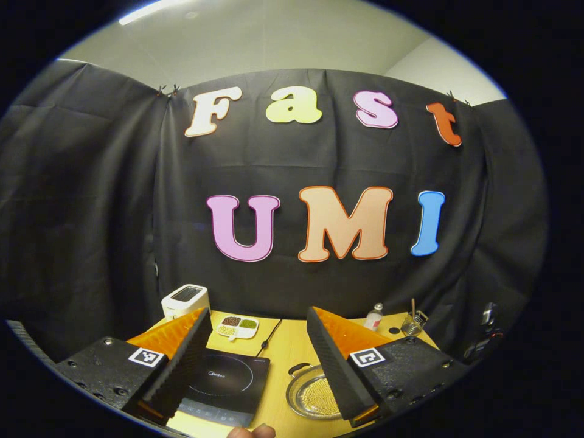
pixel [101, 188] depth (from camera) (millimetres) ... 478
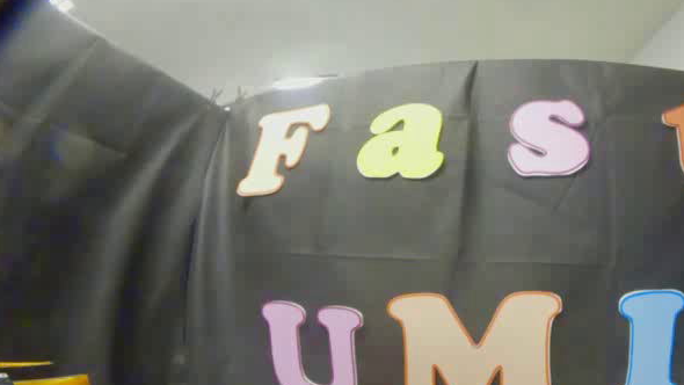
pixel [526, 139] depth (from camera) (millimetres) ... 804
